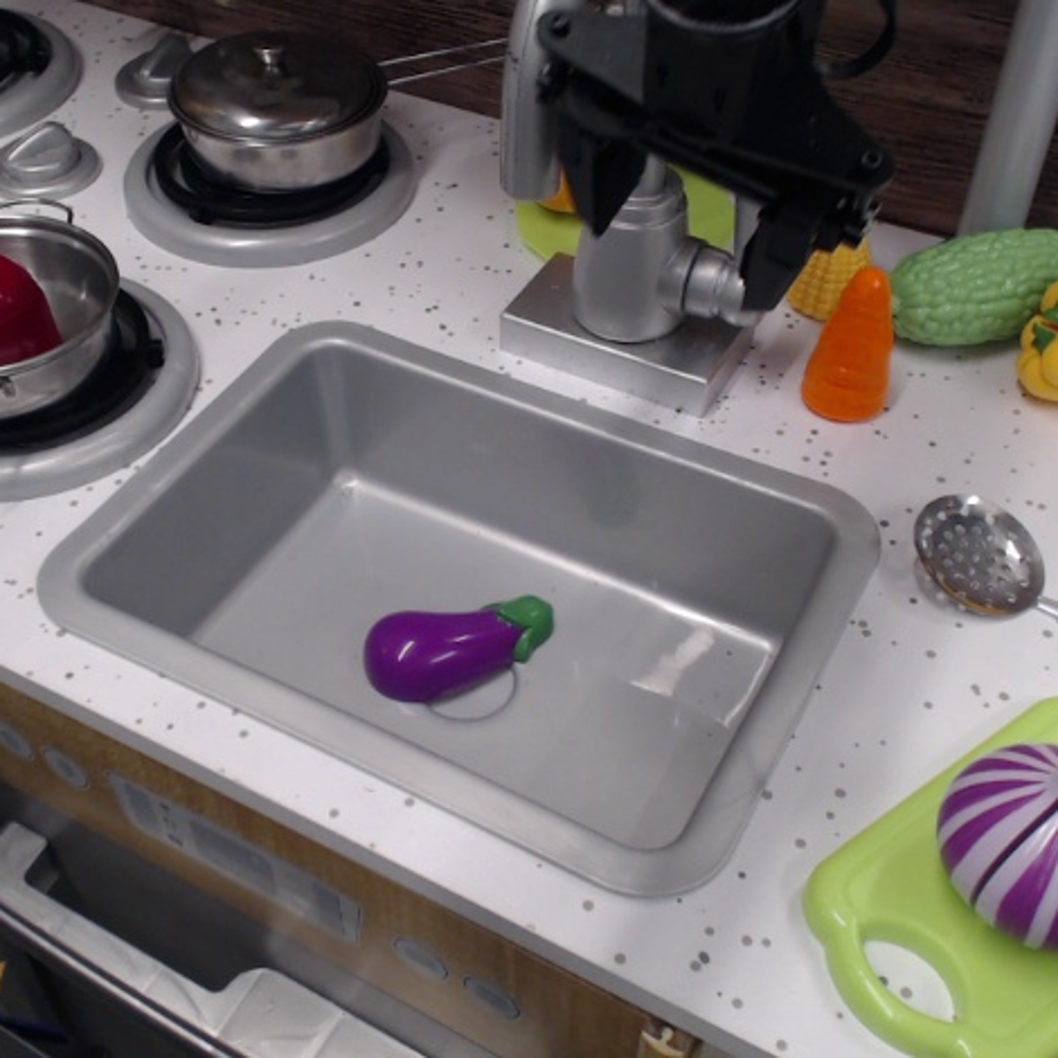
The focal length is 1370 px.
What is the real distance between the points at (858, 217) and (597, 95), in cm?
7.7
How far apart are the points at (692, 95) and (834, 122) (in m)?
0.038
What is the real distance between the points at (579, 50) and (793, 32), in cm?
5.5
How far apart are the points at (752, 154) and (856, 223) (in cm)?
3.4
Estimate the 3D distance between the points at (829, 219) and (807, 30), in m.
0.047
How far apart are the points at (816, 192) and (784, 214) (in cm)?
0.9
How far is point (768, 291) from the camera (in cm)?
38.1
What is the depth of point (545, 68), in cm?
37.7
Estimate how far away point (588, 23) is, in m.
0.359
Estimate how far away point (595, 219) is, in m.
0.405
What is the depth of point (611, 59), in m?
0.354
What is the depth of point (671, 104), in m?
0.342
